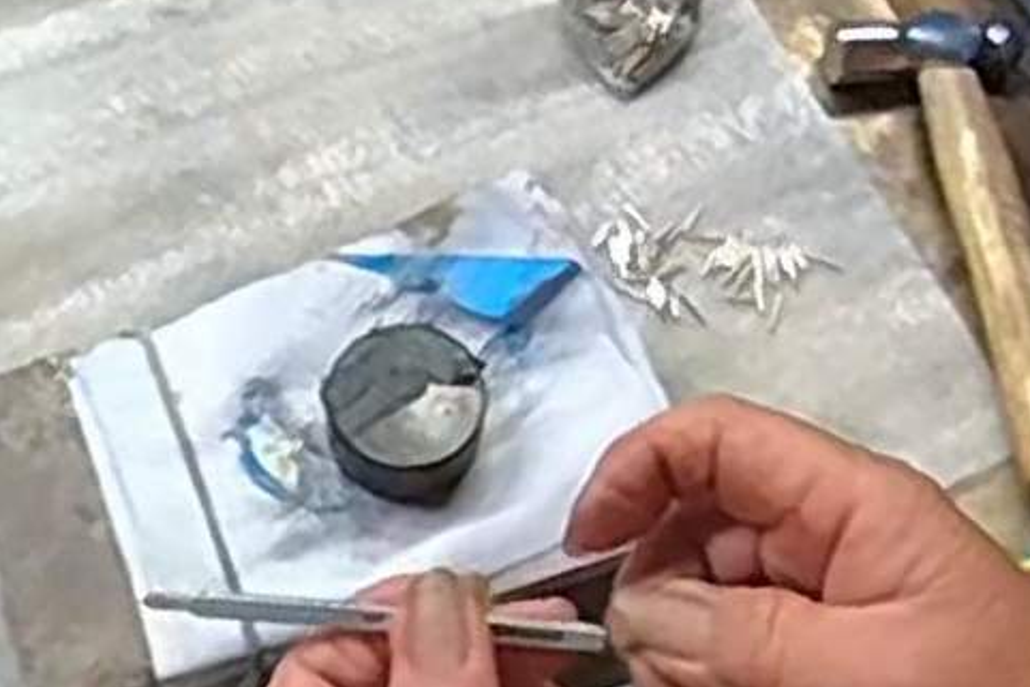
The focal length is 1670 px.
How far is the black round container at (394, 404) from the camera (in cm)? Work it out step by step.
Endpoints: (411, 321), (411, 508)
True size: about 4.6 cm
Size in the image = 508 - 321 = 187 px
Depth = focal length * true size / size in the image = 1670 * 4.6 / 187 = 41.1 cm
